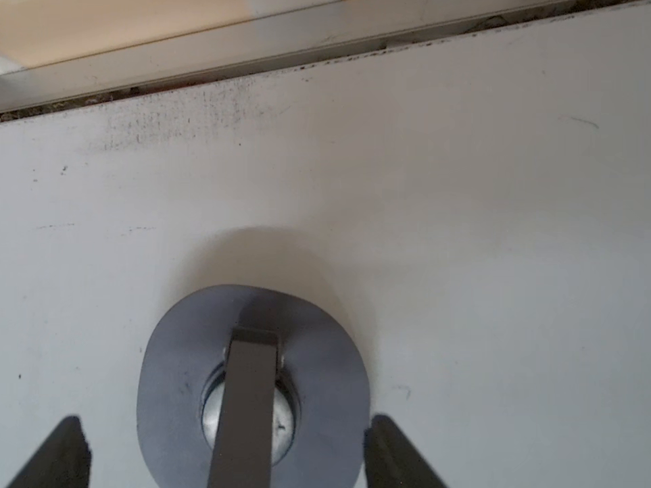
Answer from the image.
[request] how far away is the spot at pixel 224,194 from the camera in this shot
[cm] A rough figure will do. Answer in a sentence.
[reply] The spot at pixel 224,194 lies at roughly 19 centimeters from the camera.
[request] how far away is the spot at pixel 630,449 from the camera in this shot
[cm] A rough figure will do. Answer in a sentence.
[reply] The spot at pixel 630,449 lies at roughly 18 centimeters from the camera.
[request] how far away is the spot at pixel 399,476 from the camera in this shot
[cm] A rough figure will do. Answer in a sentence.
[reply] The spot at pixel 399,476 lies at roughly 8 centimeters from the camera.
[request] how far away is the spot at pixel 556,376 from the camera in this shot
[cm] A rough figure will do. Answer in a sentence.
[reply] The spot at pixel 556,376 lies at roughly 18 centimeters from the camera.
